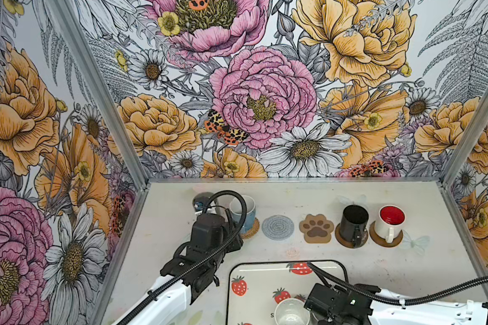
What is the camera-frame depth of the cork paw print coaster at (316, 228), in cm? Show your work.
Edge pixels: (299, 228), (334, 228)
Physical span ≈ 12.0 cm
Apparent span = 334 − 299 = 35 px
Focal length ≈ 320 px
Distance from the camera = focal length × physical span ÷ apparent span = 320 × 12.0 ÷ 35 = 109.7 cm
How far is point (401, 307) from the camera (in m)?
0.54
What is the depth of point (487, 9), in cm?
84.3
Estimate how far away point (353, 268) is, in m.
0.99
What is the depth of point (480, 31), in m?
0.89
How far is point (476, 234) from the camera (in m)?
1.12
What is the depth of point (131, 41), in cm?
89.2
